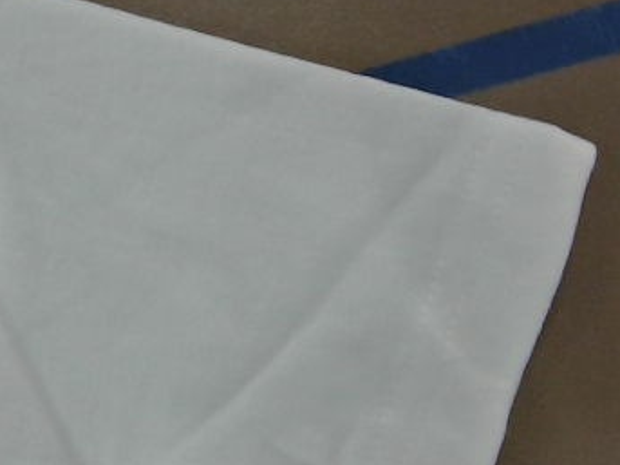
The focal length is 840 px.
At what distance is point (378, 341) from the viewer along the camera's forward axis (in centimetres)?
17.3

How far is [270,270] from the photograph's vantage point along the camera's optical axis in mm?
172

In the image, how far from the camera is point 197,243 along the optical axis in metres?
0.17

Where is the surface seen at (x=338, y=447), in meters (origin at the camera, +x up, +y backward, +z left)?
(-0.043, -0.174, -0.006)

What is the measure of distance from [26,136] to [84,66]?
0.02 meters

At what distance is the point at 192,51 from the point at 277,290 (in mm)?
52

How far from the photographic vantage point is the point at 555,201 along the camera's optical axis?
0.557ft

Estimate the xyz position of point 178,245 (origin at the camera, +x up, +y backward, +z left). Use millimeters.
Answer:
(-3, -171, 27)

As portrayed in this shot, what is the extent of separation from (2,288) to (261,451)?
6.3cm

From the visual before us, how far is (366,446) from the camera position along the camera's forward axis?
0.17 metres

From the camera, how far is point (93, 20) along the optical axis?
166mm

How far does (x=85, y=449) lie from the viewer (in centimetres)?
17.6

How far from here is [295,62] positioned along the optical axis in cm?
16.7

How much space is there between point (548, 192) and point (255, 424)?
0.07 meters

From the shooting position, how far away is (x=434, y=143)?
0.554 ft

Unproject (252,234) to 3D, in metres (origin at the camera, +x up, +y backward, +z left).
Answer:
(0.000, -0.171, 0.012)

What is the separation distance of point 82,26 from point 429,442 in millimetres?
110

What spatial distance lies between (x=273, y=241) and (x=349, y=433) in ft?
0.14
